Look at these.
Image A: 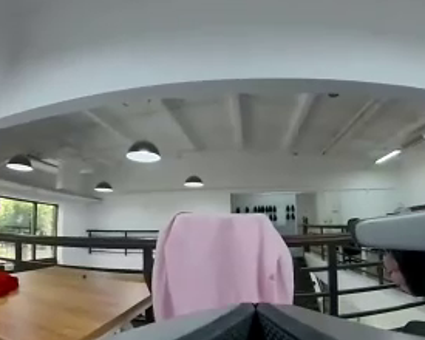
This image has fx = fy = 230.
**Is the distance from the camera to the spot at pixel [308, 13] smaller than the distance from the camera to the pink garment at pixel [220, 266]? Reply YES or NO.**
NO.

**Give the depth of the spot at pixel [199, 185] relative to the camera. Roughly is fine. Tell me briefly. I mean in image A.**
About 6.8 metres from the camera.

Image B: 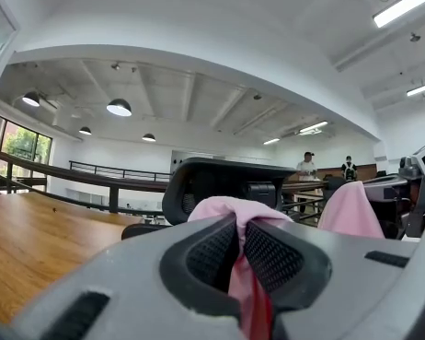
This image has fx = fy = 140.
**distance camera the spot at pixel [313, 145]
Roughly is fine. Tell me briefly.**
It's 5.4 metres away.

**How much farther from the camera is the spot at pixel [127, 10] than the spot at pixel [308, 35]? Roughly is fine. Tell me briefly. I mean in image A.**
Approximately 0.4 metres.

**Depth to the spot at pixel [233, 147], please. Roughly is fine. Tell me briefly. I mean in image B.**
The spot at pixel [233, 147] sits about 7.4 metres away.

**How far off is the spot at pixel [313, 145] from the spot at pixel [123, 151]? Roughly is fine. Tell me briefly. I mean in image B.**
The distance is about 9.3 metres.

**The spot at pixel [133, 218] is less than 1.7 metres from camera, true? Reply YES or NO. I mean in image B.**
YES.

